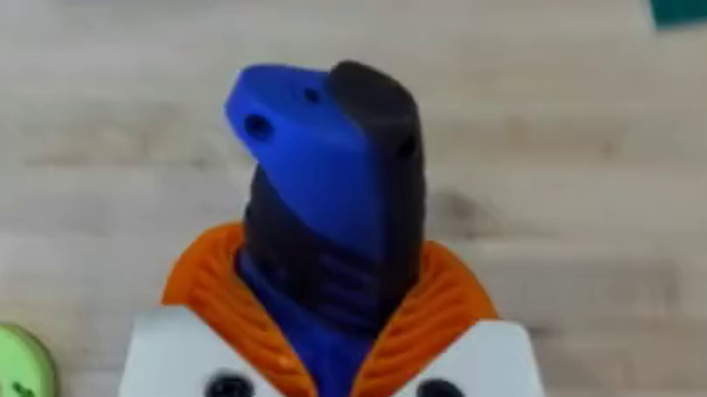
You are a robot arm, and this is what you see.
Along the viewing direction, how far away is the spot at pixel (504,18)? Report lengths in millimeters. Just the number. 451
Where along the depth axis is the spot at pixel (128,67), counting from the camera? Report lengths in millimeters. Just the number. 451
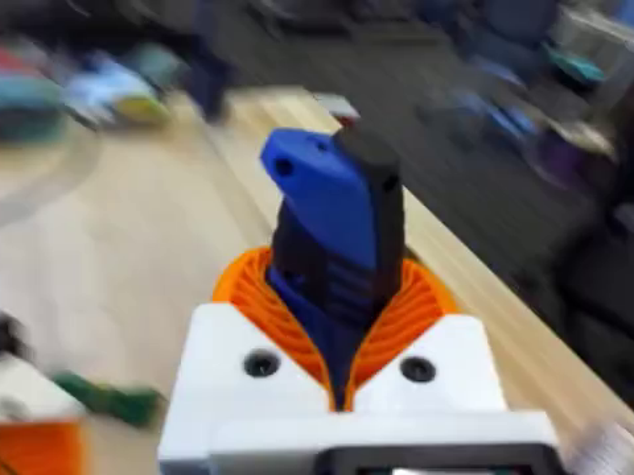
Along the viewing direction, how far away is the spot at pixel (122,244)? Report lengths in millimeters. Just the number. 614
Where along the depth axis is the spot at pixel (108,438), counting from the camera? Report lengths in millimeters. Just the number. 435
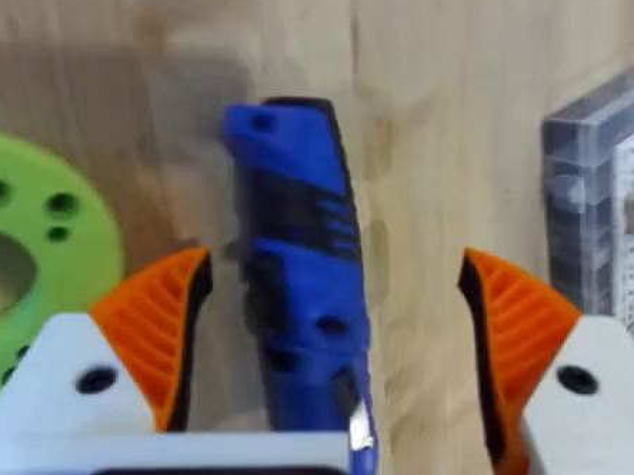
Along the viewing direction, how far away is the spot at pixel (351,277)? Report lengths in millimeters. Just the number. 192
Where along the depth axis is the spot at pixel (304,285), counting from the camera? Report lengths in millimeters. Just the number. 177
